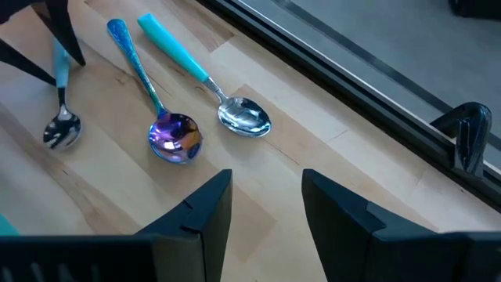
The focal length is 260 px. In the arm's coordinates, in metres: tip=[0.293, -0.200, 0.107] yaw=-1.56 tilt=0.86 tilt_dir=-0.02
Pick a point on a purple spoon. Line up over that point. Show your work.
Purple spoon: pixel (174, 136)
Where the gripper would land: (256, 228)
Gap right in the picture ~ -0.068 m
Gap up in the picture ~ 0.066 m
Picture right, in the arm's axes = (cos(yaw), sin(yaw)) = (cos(-1.56), sin(-1.56)) = (0.011, -1.000)
Picture up, in the arm's axes = (-sin(yaw), cos(yaw)) = (1.000, 0.011)
Move = gap right * picture right + gap up * picture up = -0.068 * (0.011, -1.000) + 0.066 * (1.000, 0.011) = (0.065, 0.069) m
New position = tip + move = (0.293, -0.200) + (0.065, 0.069) = (0.358, -0.131) m
Length of the move = sqrt(0.065**2 + 0.069**2) = 0.095 m
Lined up already (within 0.02 m)? 0.095 >= 0.02, so no
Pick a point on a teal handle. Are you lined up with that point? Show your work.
Teal handle: pixel (160, 36)
Where the gripper would land: (256, 228)
Gap right in the picture ~ -0.103 m
Gap up in the picture ~ 0.191 m
Picture right, in the arm's axes = (cos(yaw), sin(yaw)) = (cos(-1.56), sin(-1.56)) = (0.011, -1.000)
Picture up, in the arm's axes = (-sin(yaw), cos(yaw)) = (1.000, 0.011)
Move = gap right * picture right + gap up * picture up = -0.103 * (0.011, -1.000) + 0.191 * (1.000, 0.011) = (0.190, 0.105) m
New position = tip + move = (0.293, -0.200) + (0.190, 0.105) = (0.483, -0.095) m
Length of the move = sqrt(0.190**2 + 0.105**2) = 0.217 m
Lined up (within 0.02 m)? 0.217 >= 0.02, so no
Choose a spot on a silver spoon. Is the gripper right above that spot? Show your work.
Silver spoon: pixel (243, 116)
Where the gripper would land: (256, 228)
Gap right in the picture ~ -0.013 m
Gap up in the picture ~ 0.094 m
Picture right, in the arm's axes = (cos(yaw), sin(yaw)) = (cos(-1.56), sin(-1.56)) = (0.011, -1.000)
Picture up, in the arm's axes = (-sin(yaw), cos(yaw)) = (1.000, 0.011)
Move = gap right * picture right + gap up * picture up = -0.013 * (0.011, -1.000) + 0.094 * (1.000, 0.011) = (0.094, 0.014) m
New position = tip + move = (0.293, -0.200) + (0.094, 0.014) = (0.387, -0.186) m
Length of the move = sqrt(0.094**2 + 0.014**2) = 0.095 m
Lined up (within 0.02 m)? 0.095 >= 0.02, so no
